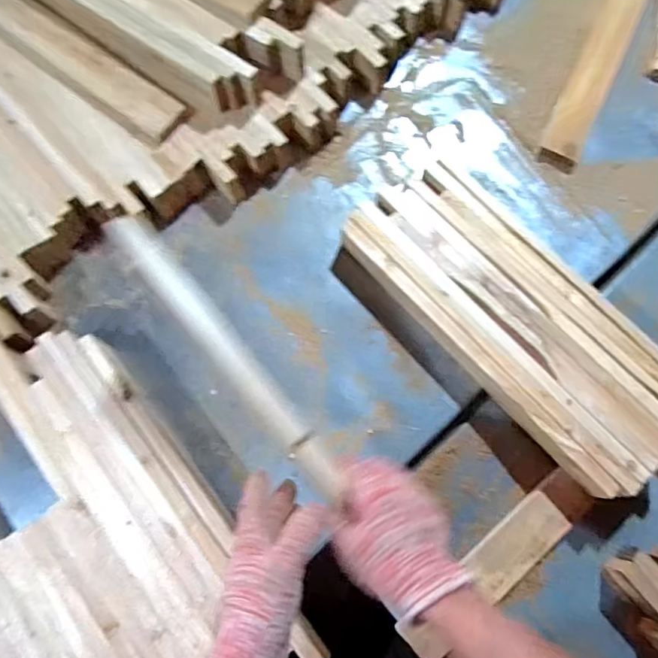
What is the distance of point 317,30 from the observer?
0.794 meters

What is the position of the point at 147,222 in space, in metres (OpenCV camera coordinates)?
(-0.254, -0.148, 0.739)

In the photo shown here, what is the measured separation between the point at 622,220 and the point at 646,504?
41.5cm

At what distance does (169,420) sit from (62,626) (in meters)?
0.246

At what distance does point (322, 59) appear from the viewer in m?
0.784

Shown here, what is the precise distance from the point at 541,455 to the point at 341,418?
271mm

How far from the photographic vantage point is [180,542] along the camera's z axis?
588 millimetres

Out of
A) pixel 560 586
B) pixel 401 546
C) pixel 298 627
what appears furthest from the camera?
pixel 560 586

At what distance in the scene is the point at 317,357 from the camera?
0.695 metres

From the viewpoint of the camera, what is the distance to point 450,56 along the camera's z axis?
2.806ft

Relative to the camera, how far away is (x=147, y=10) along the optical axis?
746mm

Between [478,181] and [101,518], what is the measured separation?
68.9 cm

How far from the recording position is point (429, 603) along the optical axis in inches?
15.78

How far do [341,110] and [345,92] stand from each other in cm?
3.0

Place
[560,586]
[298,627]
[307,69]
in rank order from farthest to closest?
[307,69] > [560,586] > [298,627]

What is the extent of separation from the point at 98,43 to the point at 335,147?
371mm

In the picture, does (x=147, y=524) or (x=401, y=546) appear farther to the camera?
(x=147, y=524)

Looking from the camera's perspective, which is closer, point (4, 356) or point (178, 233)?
point (4, 356)

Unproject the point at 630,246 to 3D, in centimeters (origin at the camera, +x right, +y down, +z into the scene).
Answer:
(45.1, -12.3, 73.9)

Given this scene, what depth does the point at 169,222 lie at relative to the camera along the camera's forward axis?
763 millimetres

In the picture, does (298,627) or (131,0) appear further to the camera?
(131,0)

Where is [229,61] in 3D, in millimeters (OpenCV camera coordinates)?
(-132, -359, 708)

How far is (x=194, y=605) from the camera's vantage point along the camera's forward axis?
570 millimetres
